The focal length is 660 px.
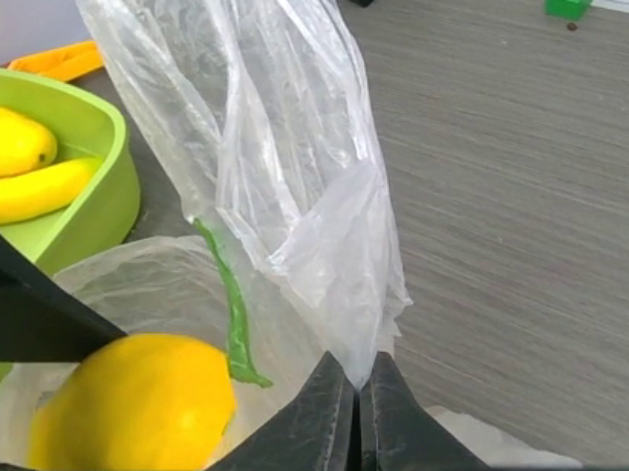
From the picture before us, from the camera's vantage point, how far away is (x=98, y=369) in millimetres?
232

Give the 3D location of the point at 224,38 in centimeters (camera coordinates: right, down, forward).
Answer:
(-1.9, -4.3, 15.2)

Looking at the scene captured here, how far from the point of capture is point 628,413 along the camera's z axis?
367mm

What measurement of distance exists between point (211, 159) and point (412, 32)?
522 mm

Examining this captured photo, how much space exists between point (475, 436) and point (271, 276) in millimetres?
292

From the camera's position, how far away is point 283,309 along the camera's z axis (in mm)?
154

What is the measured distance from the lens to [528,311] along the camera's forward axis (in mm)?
425

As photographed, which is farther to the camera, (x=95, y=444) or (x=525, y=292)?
(x=525, y=292)

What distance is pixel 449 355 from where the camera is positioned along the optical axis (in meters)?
0.422

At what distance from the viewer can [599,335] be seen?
401 millimetres

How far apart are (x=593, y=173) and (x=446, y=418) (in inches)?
8.56

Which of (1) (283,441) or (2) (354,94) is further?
(2) (354,94)

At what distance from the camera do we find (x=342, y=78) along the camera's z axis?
0.151 m

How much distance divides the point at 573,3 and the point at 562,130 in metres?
0.138

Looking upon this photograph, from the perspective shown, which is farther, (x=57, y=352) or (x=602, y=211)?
(x=602, y=211)

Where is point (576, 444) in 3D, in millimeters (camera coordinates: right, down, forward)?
(152, 121, 365)

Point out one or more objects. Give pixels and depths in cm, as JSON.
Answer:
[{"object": "yellow fruit", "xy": [136, 399], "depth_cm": 21.8}]

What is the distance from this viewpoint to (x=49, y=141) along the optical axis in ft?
2.017
